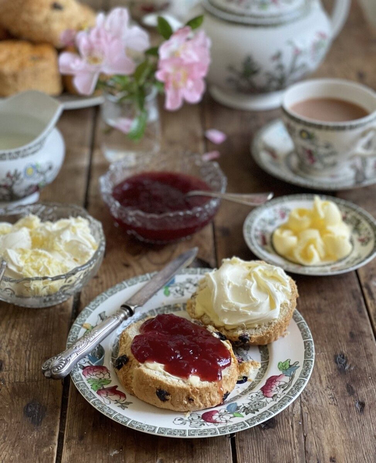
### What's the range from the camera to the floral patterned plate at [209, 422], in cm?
57.9 centimetres.

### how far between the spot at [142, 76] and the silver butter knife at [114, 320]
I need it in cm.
28.6 centimetres.

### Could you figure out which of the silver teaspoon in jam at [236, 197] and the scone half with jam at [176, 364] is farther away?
The silver teaspoon in jam.

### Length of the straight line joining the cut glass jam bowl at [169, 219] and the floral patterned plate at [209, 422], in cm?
21.3 centimetres.

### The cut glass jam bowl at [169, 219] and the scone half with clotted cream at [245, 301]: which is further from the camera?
The cut glass jam bowl.

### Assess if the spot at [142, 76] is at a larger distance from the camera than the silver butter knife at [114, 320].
Yes.

